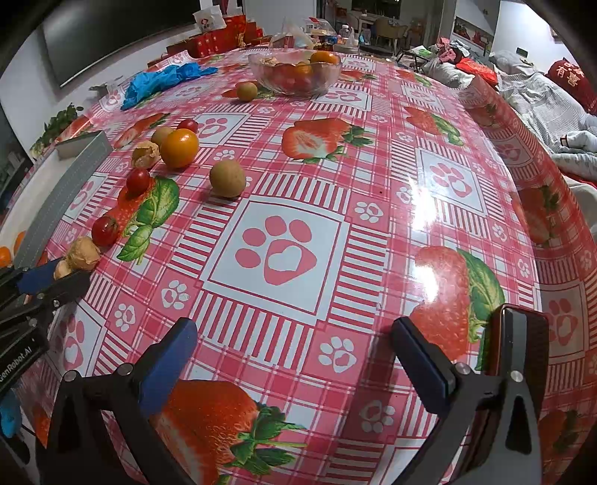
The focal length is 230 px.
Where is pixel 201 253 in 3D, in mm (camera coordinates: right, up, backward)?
(-56, 1, -134)

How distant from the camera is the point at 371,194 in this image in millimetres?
155

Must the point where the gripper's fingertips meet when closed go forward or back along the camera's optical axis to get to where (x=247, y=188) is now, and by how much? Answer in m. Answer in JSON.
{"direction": "forward", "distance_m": 0.031}

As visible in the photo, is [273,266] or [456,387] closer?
[456,387]

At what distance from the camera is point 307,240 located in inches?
5.37

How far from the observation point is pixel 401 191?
0.158 meters

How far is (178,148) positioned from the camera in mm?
156

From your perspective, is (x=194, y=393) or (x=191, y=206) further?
(x=191, y=206)

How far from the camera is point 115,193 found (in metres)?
0.168

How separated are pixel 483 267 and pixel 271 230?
15.6 centimetres

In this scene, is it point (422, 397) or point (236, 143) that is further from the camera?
point (236, 143)

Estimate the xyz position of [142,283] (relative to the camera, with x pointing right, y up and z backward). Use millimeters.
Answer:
(-97, -18, -124)

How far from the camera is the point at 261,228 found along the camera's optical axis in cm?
14.1

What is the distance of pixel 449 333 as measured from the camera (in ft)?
0.348

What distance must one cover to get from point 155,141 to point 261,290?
7.32 inches

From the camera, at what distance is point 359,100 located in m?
0.240

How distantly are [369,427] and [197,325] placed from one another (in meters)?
0.105

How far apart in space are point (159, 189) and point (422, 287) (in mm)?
209

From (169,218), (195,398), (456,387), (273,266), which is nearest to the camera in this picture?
(456,387)

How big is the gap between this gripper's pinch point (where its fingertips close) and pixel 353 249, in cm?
5.4

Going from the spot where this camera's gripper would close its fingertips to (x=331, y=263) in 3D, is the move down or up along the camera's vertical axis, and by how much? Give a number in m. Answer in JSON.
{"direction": "up", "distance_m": 0.032}

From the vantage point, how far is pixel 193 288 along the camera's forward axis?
0.123m

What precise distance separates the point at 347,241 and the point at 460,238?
0.302ft

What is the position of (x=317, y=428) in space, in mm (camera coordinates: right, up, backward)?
(12, -83, -87)

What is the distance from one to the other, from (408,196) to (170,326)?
185mm

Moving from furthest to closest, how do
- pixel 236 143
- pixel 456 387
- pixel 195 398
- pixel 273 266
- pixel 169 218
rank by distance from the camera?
pixel 236 143 → pixel 169 218 → pixel 273 266 → pixel 195 398 → pixel 456 387

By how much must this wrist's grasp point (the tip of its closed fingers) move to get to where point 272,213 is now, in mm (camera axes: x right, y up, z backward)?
(-14, 64, -18)
